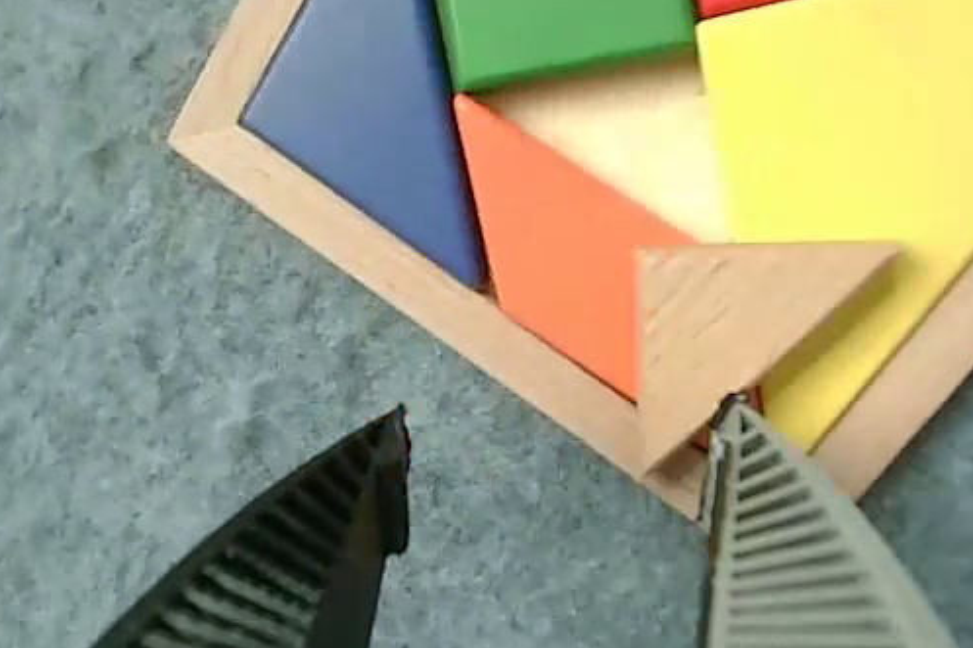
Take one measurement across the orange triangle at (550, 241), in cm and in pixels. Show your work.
True size ~ 2.5 cm
Edge pixels: (506, 311), (594, 175)
Apparent size = sqrt((594 - 506)**2 + (311 - 175)**2) = 162 px
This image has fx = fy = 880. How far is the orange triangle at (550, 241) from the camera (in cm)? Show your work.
Distance = focal length * true size / apparent size = 880 * 2.5 / 162 = 13.6 cm
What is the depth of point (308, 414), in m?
0.160
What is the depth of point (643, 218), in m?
0.132
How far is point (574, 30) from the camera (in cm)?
12.9
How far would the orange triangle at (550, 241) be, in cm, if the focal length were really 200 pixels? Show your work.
Distance = focal length * true size / apparent size = 200 * 2.5 / 162 = 3.1 cm
